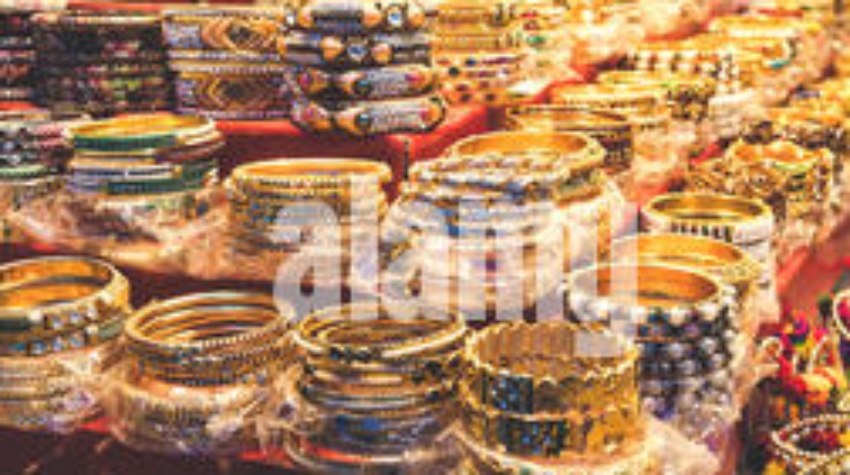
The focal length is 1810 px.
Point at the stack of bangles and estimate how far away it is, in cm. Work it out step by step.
Location: (497, 220)
Opposite edges: (382, 288), (602, 163)
Span in the image = √((602 − 382)² + (288 − 163)²) = 253 px
Actual span ≈ 8.8 cm
Distance = focal length × actual span / span in the image = 1810 × 8.8 / 253 = 63.0 cm
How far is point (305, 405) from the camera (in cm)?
58.3
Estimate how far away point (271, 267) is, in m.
0.659
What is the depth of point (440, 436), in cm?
57.6
